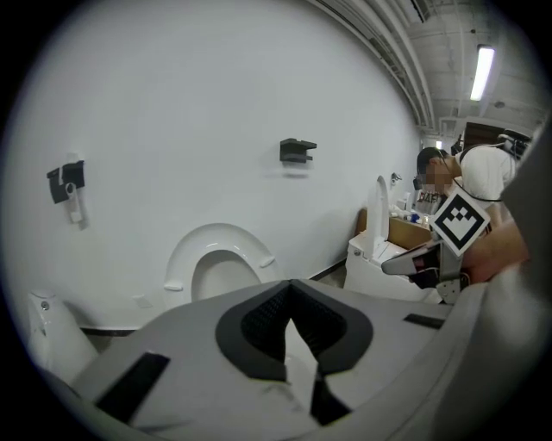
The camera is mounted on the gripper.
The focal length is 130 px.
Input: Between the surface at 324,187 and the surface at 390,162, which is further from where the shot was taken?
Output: The surface at 390,162, it's more distant.
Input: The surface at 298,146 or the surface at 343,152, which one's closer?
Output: That would be the surface at 298,146.
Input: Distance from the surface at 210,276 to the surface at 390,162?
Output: About 201.6 centimeters apart.
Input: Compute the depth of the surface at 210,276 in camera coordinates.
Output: Maybe 31.4 centimeters.
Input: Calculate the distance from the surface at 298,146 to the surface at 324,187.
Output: That's roughly 34.5 centimeters.
